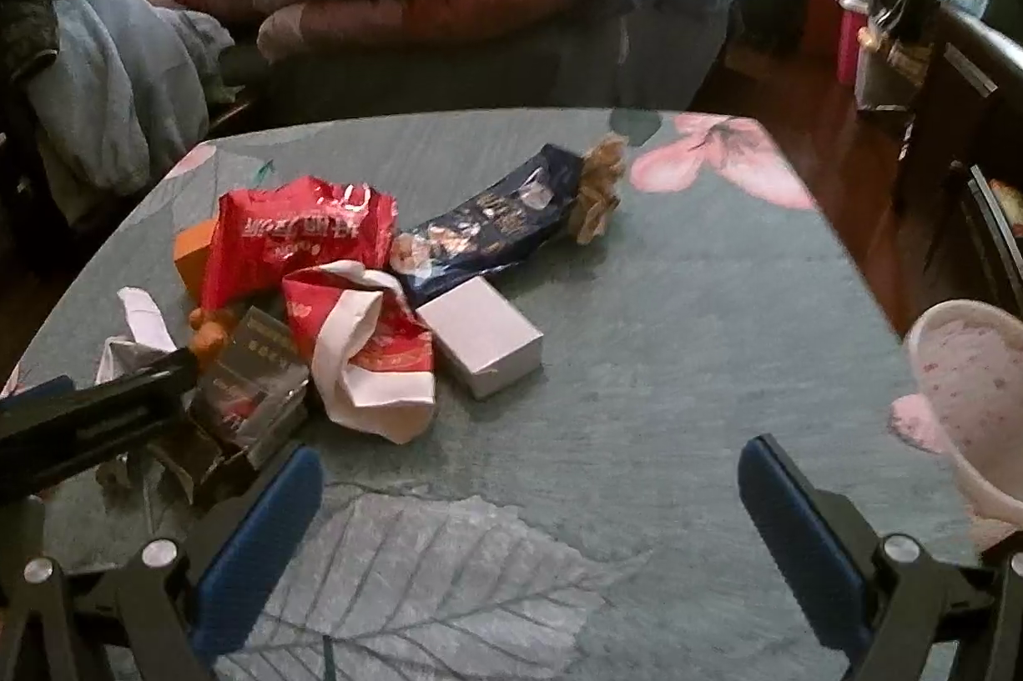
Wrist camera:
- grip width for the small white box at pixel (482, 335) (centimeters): 4.0
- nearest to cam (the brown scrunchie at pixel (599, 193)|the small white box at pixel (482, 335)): small white box
